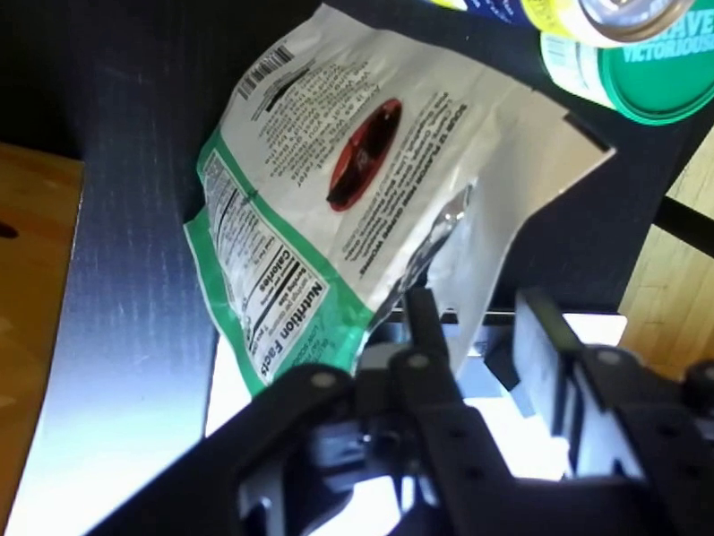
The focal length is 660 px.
Of the two, the spot at <4, 367> and the spot at <592, 352>, the farther is the spot at <4, 367>.
Of the two, the spot at <228, 178> and the spot at <462, 273>, the farther is the spot at <228, 178>.
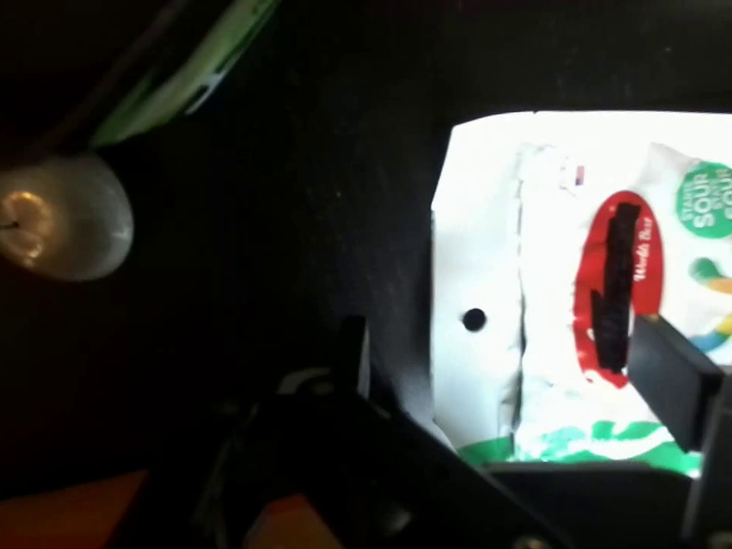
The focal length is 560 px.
Of the two, the spot at <20, 228> and the spot at <422, 238>, the farther is the spot at <422, 238>.
Of the two, the spot at <468, 63> and the spot at <604, 361>, the farther is the spot at <604, 361>.
